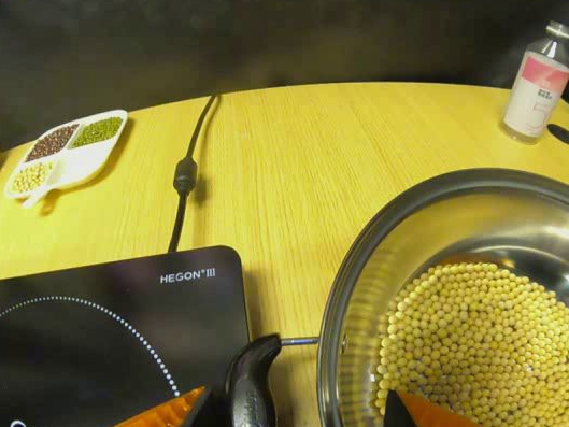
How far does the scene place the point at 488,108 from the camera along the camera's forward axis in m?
0.398

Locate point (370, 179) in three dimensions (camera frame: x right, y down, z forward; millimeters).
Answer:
(78, -37, 306)

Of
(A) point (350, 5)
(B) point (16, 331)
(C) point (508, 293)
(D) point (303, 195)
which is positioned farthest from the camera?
(A) point (350, 5)

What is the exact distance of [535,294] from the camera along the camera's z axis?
0.602ft

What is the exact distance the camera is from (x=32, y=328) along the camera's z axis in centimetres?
15.7

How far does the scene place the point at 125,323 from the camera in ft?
0.531

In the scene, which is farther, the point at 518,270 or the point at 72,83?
the point at 72,83

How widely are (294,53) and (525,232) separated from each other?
35.8 cm

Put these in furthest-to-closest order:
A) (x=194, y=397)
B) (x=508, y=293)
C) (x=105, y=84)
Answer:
(x=105, y=84) → (x=508, y=293) → (x=194, y=397)

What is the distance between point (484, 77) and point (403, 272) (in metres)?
0.459

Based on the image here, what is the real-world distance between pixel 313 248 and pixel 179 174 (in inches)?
5.26

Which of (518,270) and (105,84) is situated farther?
(105,84)

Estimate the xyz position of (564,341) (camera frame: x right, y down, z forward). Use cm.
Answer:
(18.7, 8.9, 15.7)

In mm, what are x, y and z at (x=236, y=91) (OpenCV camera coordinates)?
(-66, -188, 438)

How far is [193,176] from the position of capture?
0.287 meters

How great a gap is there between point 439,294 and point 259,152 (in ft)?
0.757

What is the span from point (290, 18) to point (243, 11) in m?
0.058

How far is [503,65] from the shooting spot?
418 mm

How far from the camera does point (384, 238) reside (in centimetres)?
16.9

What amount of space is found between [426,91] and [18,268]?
54.0 cm

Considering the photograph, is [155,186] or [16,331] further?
[155,186]

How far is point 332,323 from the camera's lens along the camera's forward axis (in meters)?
0.142

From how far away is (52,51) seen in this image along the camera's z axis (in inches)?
12.80
